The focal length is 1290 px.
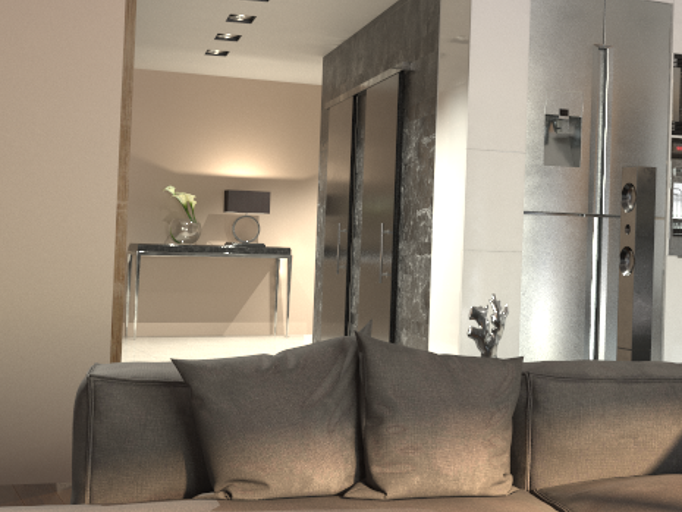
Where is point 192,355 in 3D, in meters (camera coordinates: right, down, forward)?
(-1.15, 0.79, 10.84)

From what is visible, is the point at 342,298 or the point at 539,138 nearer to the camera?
the point at 539,138

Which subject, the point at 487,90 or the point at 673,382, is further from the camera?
the point at 487,90

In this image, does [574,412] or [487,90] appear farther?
[487,90]

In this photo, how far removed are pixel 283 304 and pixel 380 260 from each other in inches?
205

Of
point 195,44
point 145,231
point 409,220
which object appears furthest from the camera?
point 145,231

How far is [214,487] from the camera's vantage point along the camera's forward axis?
3059mm

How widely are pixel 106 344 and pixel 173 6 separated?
13.1 feet

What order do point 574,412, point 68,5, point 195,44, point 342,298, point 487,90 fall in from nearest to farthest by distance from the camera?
point 574,412, point 68,5, point 487,90, point 342,298, point 195,44

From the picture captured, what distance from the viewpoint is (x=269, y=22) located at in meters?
9.39

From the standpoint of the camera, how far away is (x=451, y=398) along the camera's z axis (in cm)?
309

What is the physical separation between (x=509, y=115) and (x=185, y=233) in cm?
636

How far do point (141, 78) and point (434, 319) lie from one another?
6454mm

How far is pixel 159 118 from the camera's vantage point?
12.7 m

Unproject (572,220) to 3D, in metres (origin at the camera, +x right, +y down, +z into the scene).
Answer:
(1.20, -0.18, 6.66)

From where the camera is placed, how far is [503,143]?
653 centimetres

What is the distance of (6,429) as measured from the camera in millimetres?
5453

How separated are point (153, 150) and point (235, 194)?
0.87 metres

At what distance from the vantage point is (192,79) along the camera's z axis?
12.8m

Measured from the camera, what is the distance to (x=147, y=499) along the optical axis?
3.19 metres

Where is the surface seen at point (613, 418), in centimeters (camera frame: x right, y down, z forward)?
(71, 43, 334)

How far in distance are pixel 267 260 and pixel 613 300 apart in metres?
6.68

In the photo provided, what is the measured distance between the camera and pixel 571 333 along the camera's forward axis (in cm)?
668
